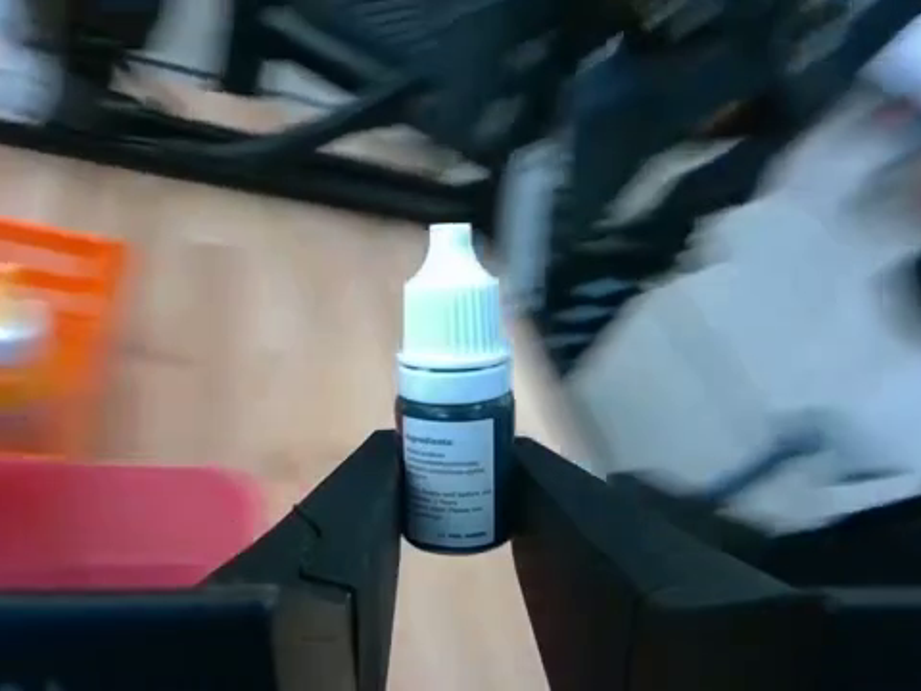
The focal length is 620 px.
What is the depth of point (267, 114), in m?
0.647
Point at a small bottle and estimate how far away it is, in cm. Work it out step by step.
Position in the image: (457, 402)
Endpoints: (454, 225), (454, 553)
Size in the image = 553 - 225 = 328 px
True size ≈ 4.9 cm
Distance from the camera = focal length · true size / size in the image = 620 · 4.9 / 328 = 9.3 cm
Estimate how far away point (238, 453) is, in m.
0.353
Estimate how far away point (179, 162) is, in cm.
50.9
